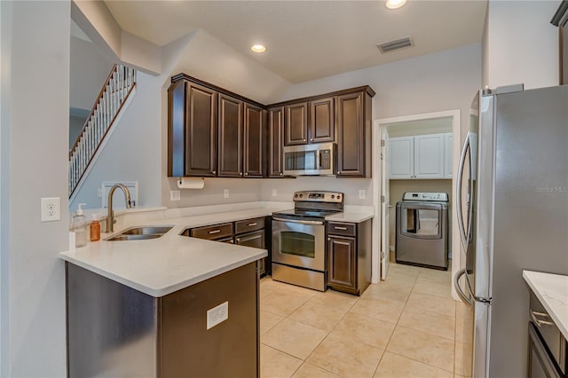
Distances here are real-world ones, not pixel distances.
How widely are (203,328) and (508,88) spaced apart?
5.96 ft

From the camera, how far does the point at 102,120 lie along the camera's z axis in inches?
166

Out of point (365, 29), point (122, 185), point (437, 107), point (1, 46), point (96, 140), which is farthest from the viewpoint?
point (96, 140)

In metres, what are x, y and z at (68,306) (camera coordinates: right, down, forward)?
(-1.22, 0.66, 1.55)

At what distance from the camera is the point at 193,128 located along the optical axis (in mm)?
3102

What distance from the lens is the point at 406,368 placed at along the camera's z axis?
6.38 feet

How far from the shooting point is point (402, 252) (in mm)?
4453

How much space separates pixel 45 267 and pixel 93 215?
61 centimetres

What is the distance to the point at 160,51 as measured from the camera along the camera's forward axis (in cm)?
308

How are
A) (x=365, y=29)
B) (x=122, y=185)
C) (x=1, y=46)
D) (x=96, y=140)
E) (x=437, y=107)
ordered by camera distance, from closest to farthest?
(x=1, y=46) < (x=122, y=185) < (x=365, y=29) < (x=437, y=107) < (x=96, y=140)

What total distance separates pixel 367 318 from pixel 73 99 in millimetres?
6669

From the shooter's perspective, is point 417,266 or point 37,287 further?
point 417,266

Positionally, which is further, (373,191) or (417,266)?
(417,266)

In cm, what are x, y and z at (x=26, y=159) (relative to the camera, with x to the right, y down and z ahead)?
(-130, -15, 139)

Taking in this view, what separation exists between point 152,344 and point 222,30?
276 cm

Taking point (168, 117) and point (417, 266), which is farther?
point (417, 266)

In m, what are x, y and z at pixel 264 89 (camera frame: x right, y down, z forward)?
(-0.28, -1.44, 3.96)

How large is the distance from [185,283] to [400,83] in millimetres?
3439

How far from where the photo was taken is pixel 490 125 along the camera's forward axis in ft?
4.47

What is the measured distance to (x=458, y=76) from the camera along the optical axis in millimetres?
3107

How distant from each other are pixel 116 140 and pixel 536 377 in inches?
178

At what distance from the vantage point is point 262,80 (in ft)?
12.4

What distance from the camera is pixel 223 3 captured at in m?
2.31
